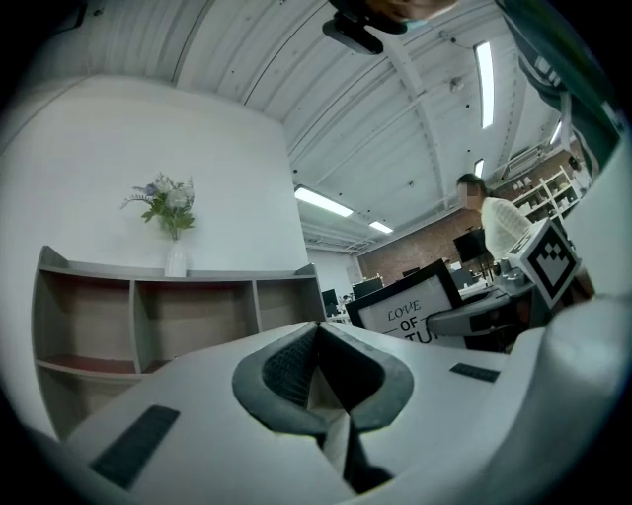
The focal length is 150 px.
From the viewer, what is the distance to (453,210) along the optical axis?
367.2 cm

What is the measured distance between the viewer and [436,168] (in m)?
2.289

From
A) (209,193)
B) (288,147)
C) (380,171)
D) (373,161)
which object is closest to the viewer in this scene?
(209,193)

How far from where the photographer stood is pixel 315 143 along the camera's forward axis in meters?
1.620

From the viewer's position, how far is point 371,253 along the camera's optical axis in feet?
17.248

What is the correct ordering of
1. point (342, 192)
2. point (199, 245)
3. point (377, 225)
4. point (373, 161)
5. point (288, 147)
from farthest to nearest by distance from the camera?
point (377, 225), point (342, 192), point (373, 161), point (288, 147), point (199, 245)

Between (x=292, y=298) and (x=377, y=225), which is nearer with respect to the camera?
(x=292, y=298)

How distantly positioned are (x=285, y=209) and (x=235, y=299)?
1.754 ft

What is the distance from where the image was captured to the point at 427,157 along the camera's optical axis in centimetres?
203.6

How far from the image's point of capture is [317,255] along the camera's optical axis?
4528 millimetres

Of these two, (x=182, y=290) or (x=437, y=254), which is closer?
(x=182, y=290)

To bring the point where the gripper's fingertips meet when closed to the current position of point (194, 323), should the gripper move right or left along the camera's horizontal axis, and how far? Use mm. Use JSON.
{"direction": "left", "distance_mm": 374}

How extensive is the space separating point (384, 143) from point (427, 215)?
3693 millimetres

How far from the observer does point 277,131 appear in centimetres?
114.3

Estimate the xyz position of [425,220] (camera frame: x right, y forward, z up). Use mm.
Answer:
(3650, 4307, 1041)

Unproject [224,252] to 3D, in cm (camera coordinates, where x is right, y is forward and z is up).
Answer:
(-33.2, 49.7, -0.6)

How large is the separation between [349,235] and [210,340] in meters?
4.210

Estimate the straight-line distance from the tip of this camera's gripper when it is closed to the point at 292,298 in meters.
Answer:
0.545

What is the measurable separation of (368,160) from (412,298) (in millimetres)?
2445

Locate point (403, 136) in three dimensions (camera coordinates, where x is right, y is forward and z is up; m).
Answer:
(1.247, 1.641, 1.642)

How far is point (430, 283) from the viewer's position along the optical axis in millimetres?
169

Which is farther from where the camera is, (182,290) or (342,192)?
(342,192)

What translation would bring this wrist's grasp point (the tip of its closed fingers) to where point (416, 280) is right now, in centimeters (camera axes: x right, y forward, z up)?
(13.0, 7.1, 1.3)

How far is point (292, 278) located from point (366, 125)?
79.93 inches

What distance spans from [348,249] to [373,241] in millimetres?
1010

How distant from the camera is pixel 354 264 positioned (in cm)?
537.2

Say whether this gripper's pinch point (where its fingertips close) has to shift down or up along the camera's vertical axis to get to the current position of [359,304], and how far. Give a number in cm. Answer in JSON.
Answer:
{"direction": "down", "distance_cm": 2.9}
